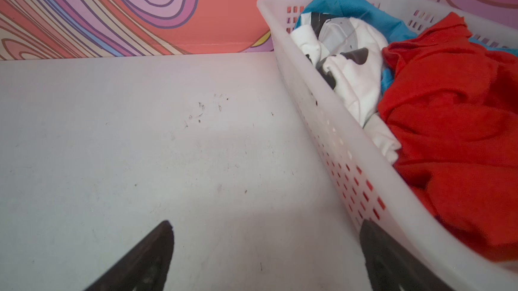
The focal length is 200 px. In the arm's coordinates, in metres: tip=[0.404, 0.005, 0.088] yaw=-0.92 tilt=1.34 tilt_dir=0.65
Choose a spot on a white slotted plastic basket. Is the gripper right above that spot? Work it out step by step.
White slotted plastic basket: at (339, 156)
Where the gripper would land: (263, 280)
Offset right in the picture ≈ 0.058 m
Offset up in the picture ≈ 0.060 m
Picture right, in the arm's axes = (cos(yaw), sin(yaw)) = (cos(-0.92), sin(-0.92)) = (0.606, -0.796)
Picture up, in the arm's axes = (-sin(yaw), cos(yaw)) = (0.796, 0.606)
Move = offset right × picture right + offset up × picture up = 0.058 × (0.606, -0.796) + 0.060 × (0.796, 0.606) = (0.083, -0.010) m
New position = tip + move = (0.404, 0.005) + (0.083, -0.010) = (0.487, -0.005) m
Length of the move = √(0.083² + (-0.010)²) = 0.084 m
Lined up (within 0.02 m)? 0.084 ≥ 0.02, so no
